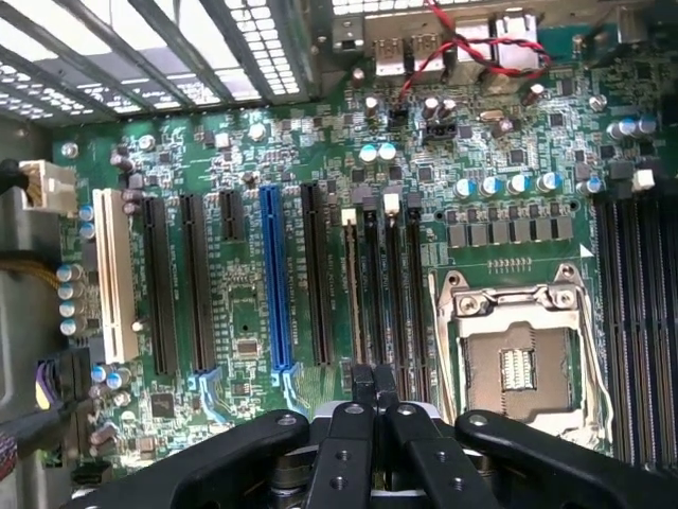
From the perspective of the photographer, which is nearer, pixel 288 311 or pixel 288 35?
pixel 288 35

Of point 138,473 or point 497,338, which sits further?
point 497,338

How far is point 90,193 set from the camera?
217mm

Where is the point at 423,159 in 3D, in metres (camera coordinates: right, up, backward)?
(0.043, 0.050, -0.209)

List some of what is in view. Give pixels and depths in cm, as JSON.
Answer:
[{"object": "processor socket", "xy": [519, 365], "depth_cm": 20.5}, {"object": "ram", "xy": [352, 285], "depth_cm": 20.8}]

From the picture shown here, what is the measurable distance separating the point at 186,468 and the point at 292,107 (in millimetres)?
177

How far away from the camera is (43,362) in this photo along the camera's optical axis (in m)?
0.20

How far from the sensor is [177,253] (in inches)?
8.47

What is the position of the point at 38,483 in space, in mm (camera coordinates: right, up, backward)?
(-150, -112, -206)

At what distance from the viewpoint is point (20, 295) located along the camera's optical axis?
0.653 ft

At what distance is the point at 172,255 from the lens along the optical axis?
21.5cm

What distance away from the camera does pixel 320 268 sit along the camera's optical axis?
20.2cm

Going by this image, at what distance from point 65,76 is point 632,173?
257 millimetres

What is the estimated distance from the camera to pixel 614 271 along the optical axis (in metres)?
0.20

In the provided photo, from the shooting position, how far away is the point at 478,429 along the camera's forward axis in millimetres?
100

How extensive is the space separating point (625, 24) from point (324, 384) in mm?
215

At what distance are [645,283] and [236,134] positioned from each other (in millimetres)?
217

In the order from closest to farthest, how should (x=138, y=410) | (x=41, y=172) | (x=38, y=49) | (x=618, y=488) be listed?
1. (x=618, y=488)
2. (x=38, y=49)
3. (x=41, y=172)
4. (x=138, y=410)
